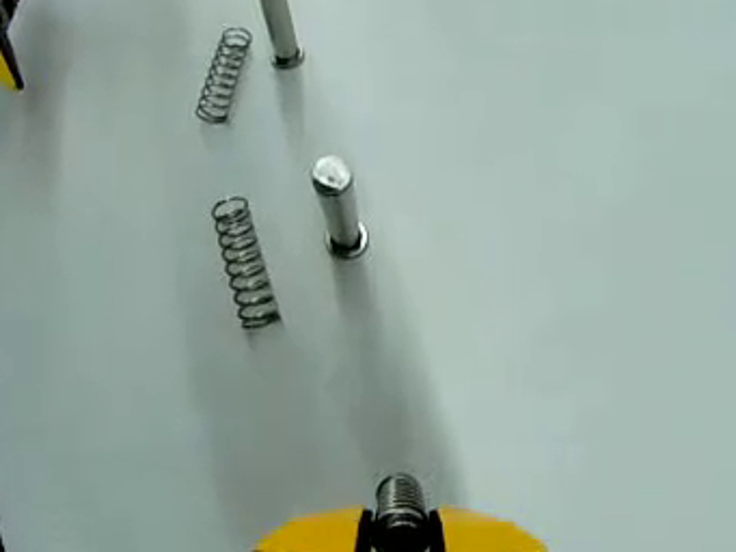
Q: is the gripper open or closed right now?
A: closed around something
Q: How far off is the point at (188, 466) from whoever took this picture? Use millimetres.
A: 161mm.
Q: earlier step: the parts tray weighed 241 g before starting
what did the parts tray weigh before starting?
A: 241 g
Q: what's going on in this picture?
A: a gripper with yellow parts is at the bottom edge over a pale grey surface, where a couple of coil springs lie near some shiny metal pins.
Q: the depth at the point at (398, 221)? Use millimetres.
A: 182mm.
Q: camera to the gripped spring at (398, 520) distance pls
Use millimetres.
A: 107mm.
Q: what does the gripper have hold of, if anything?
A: a metal spring
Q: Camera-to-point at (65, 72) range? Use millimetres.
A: 218mm.
